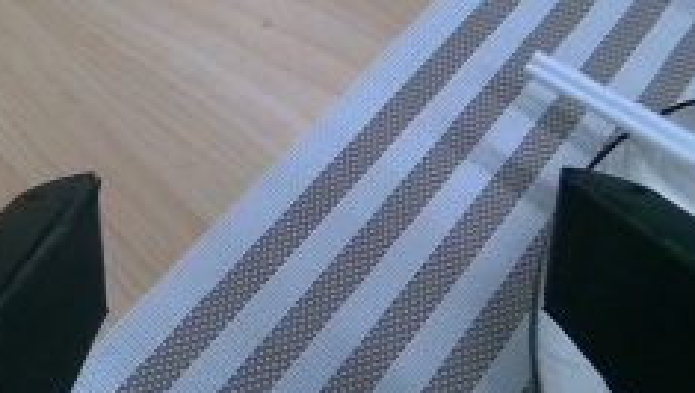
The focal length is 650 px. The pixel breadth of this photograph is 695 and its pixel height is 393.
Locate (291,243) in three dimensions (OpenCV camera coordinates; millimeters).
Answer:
(-19, 15, 212)

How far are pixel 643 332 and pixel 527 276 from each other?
5.39 inches

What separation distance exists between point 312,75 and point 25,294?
7.12 inches

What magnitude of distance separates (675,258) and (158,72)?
0.641ft

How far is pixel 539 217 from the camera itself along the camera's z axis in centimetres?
22.6

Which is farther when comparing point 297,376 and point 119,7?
point 119,7

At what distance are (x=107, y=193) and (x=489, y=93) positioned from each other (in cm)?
14.2

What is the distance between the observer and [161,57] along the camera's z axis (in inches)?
9.21

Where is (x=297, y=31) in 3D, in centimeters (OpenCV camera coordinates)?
(-2.0, -6.4, 24.5)

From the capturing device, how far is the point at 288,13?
24.8 cm

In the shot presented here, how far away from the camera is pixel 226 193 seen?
0.216m

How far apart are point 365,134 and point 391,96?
1.9 centimetres

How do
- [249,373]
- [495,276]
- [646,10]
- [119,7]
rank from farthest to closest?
[646,10] → [119,7] → [495,276] → [249,373]

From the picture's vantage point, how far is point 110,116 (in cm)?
22.2

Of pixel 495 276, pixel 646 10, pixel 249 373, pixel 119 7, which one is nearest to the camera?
pixel 249 373

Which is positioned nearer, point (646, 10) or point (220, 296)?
point (220, 296)

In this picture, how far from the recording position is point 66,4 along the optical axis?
23.9 cm

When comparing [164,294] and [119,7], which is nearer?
[164,294]

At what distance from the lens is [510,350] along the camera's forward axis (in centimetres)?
20.7

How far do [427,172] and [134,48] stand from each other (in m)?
0.118

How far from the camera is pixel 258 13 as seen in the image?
247 mm

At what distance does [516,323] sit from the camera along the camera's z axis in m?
0.211

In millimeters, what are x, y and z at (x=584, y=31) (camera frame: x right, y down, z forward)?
(91, -65, 259)
